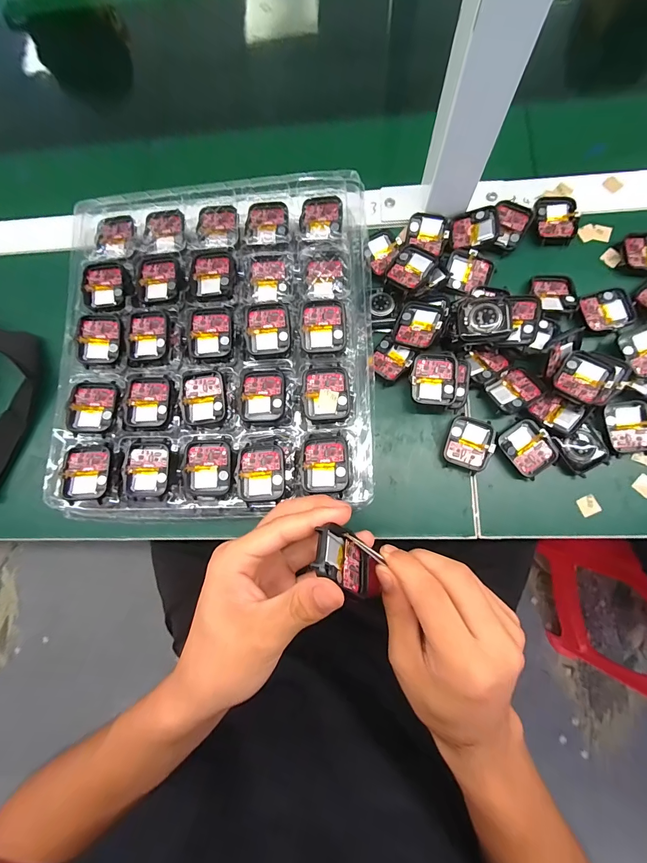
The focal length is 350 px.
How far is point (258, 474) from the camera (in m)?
0.271
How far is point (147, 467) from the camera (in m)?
0.280
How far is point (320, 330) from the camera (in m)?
0.283
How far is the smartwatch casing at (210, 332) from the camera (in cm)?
29.3
